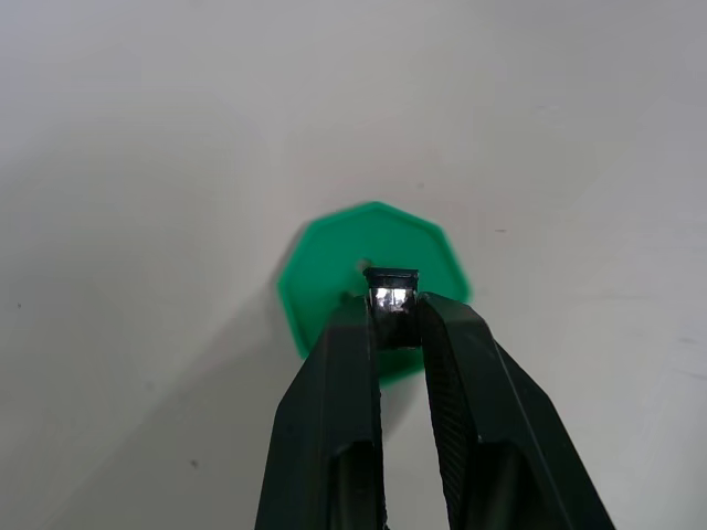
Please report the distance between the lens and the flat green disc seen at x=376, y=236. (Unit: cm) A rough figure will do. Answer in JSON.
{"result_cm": 12}

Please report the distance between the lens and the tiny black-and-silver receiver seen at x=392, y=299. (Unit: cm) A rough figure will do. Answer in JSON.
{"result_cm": 10}

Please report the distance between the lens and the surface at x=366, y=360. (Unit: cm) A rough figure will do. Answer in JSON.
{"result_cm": 7}

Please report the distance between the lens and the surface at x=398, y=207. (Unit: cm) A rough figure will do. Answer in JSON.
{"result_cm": 13}

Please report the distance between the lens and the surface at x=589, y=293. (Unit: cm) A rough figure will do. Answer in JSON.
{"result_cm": 12}

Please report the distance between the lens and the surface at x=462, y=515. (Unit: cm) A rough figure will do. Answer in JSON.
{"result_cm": 7}

